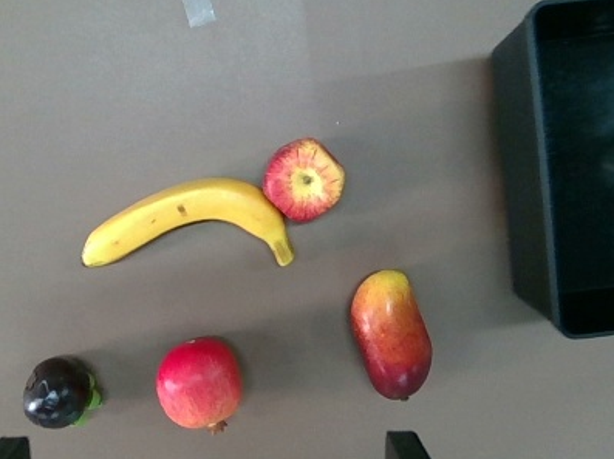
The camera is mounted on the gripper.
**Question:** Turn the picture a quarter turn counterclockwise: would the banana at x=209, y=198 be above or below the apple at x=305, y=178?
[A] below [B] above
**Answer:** A

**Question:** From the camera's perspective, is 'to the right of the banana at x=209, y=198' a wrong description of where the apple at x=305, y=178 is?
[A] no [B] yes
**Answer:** A

